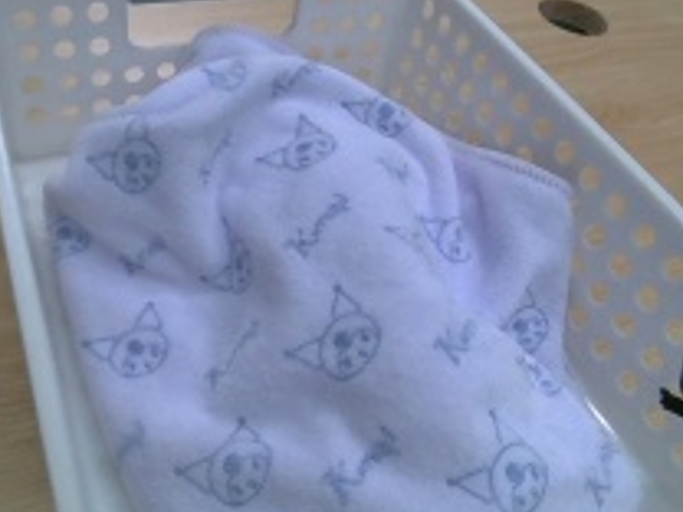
What is the distance between the camera and the basket at (41,31)? No need to be exact. -> 28 centimeters
Of the spot at (595,21) and the spot at (103,448), which lies nearer to the camera? -> The spot at (103,448)
Distance of the spot at (595,21) relative to the spot at (668,96)? No need to be exact. -> 9 centimeters
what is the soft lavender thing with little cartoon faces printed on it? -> it's a piece of fabric that looks like a small towel.
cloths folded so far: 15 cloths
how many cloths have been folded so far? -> 15 cloths have been folded so far.
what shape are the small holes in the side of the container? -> they're round.
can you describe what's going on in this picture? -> a light purple cloth with a printed cartoon pattern is lying loosely in a white plastic basket with holes in its sides. the basket is sitting on a light wood-coloured surface.
